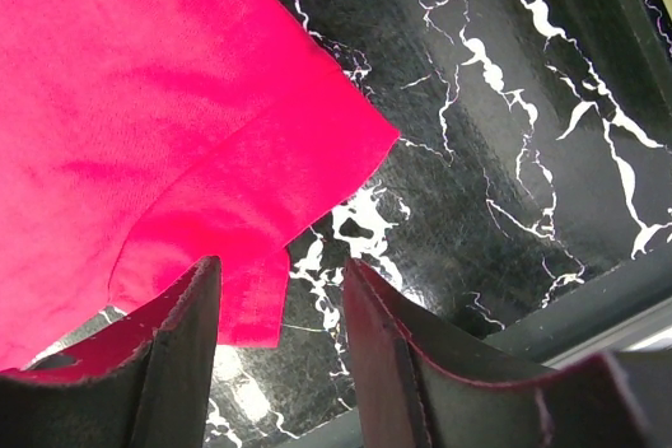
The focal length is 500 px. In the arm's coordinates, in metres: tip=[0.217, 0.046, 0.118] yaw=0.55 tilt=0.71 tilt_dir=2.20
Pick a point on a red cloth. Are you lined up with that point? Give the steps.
Red cloth: at (106, 111)
Spot straight below the gripper: (295, 212)
Gap right in the picture ≈ -0.094 m
Gap up in the picture ≈ 0.051 m
Picture right, in the arm's axes = (cos(yaw), sin(yaw)) = (cos(0.55), sin(0.55)) = (0.853, 0.523)
Picture up, in the arm's axes = (-sin(yaw), cos(yaw)) = (-0.523, 0.853)
Move = gap right × picture right + gap up × picture up = -0.094 × (0.853, 0.523) + 0.051 × (-0.523, 0.853) = (-0.107, -0.006) m
New position = tip + move = (0.217, 0.046) + (-0.107, -0.006) = (0.110, 0.040) m
Distance to move = √((-0.107)² + (-0.006)²) = 0.107 m
Lined up (within 0.02 m)? 0.107 ≥ 0.02, so no
